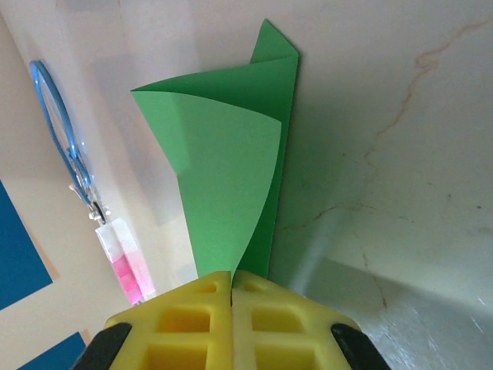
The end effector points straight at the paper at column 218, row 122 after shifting zero centimetres left and four centimetres up.
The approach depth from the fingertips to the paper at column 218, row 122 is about four centimetres.
